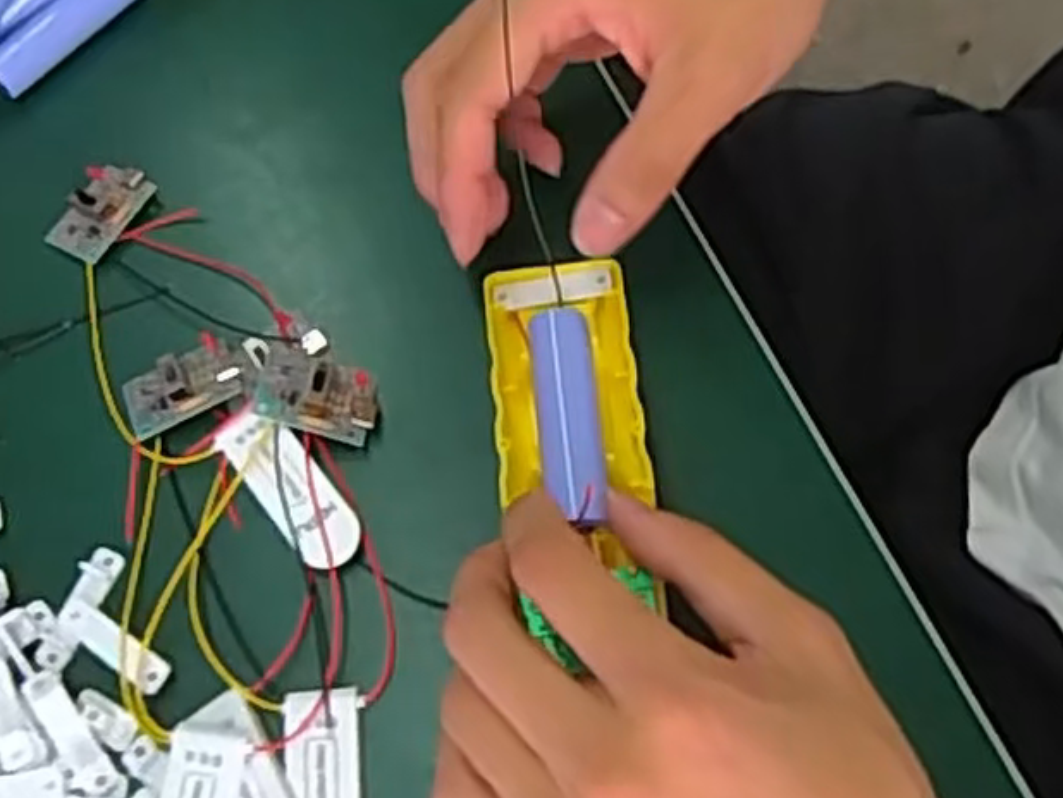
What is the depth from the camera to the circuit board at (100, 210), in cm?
41.4
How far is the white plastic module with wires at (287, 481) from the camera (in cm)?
35.2
